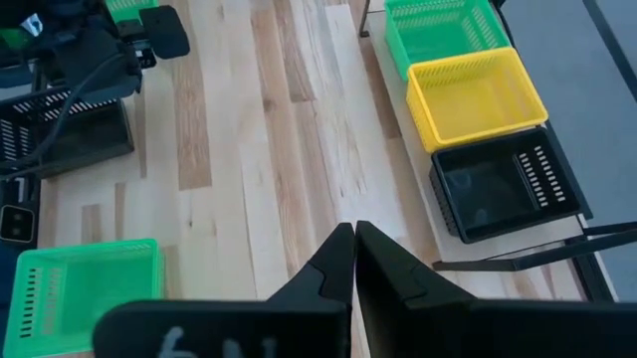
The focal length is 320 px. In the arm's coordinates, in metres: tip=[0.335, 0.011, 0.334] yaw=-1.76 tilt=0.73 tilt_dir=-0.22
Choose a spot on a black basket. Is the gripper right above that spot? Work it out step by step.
Black basket: pixel (503, 190)
Where the gripper would land: (323, 287)
Error right in the image ≈ 0.240 m
Error up in the image ≈ 0.122 m
Image right, in the arm's axes = (cos(yaw), sin(yaw)) = (cos(-1.76), sin(-1.76)) = (-0.188, -0.982)
Image up, in the arm's axes = (-sin(yaw), cos(yaw)) = (0.982, -0.188)
Move = error right × image right + error up × image up = 0.240 × (-0.188, -0.982) + 0.122 × (0.982, -0.188) = (0.075, -0.259) m
New position = tip + move = (0.335, 0.011) + (0.075, -0.259) = (0.410, -0.248) m
Distance to move = √(0.075² + (-0.259)²) = 0.270 m
Lined up (within 0.02 m)? 0.270 ≥ 0.02, so no
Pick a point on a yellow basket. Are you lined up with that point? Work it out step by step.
Yellow basket: pixel (474, 100)
Where the gripper would land: (323, 287)
Error right in the image ≈ 0.223 m
Error up in the image ≈ 0.264 m
Image right, in the arm's axes = (cos(yaw), sin(yaw)) = (cos(-1.76), sin(-1.76)) = (-0.188, -0.982)
Image up, in the arm's axes = (-sin(yaw), cos(yaw)) = (0.982, -0.188)
Move = error right × image right + error up × image up = 0.223 × (-0.188, -0.982) + 0.264 × (0.982, -0.188) = (0.217, -0.269) m
New position = tip + move = (0.335, 0.011) + (0.217, -0.269) = (0.552, -0.258) m
Distance to move = √(0.217² + (-0.269)²) = 0.346 m
Lined up (within 0.02 m)? 0.346 ≥ 0.02, so no
